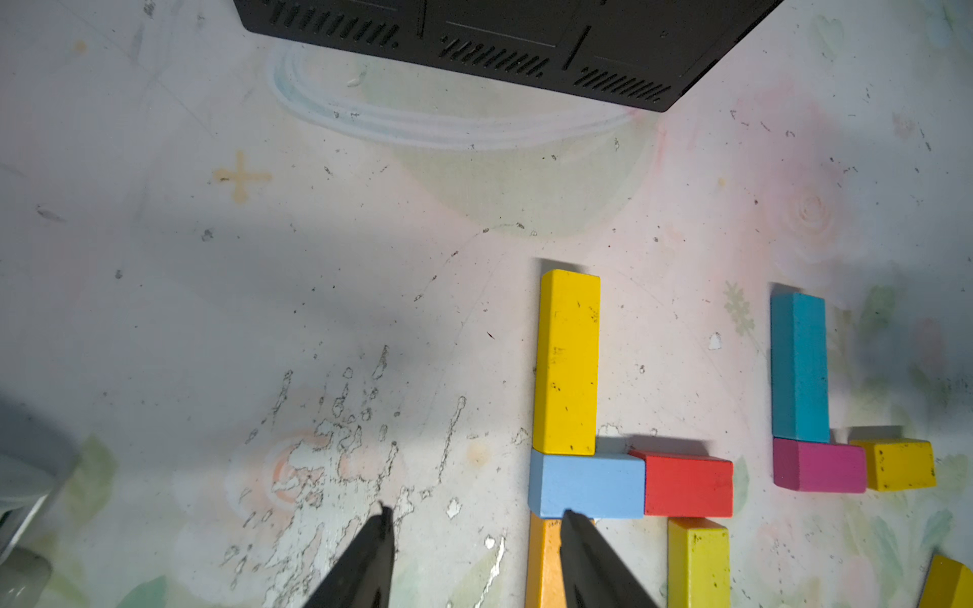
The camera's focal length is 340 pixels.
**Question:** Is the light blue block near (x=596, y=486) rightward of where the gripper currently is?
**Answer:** yes

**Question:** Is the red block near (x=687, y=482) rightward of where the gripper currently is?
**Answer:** yes

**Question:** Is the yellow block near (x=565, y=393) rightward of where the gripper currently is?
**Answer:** yes

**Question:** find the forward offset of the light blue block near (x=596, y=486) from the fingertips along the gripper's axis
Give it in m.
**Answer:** 0.057 meters

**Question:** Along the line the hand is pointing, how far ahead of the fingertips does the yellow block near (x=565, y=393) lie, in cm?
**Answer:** 7.8 centimeters

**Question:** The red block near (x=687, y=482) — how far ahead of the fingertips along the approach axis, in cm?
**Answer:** 6.8 centimeters

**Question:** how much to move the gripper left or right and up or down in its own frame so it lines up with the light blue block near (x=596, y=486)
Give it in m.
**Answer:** right by 0.060 meters; down by 0.063 meters

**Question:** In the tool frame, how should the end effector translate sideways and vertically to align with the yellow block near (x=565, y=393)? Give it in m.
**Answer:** right by 0.045 meters; down by 0.025 meters

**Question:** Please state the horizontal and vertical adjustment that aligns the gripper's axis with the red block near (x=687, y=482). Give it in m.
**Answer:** right by 0.116 meters; down by 0.074 meters

